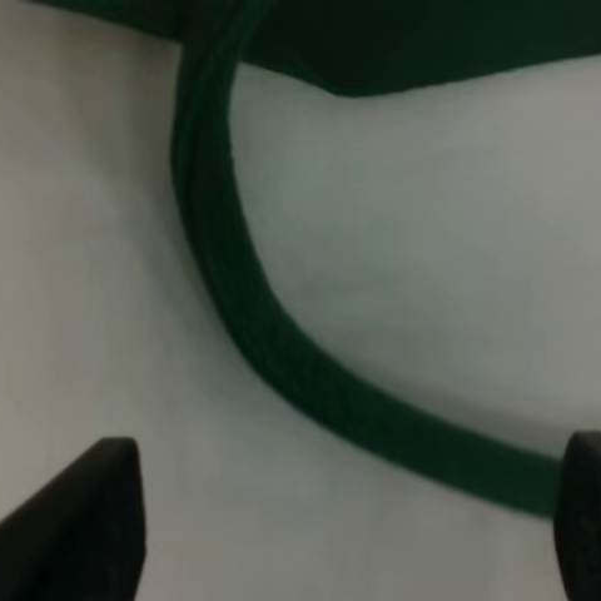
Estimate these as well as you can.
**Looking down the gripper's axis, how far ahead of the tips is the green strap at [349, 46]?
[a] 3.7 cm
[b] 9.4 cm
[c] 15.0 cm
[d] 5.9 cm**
[b] 9.4 cm

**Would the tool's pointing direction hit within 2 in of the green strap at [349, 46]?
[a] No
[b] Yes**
[a] No

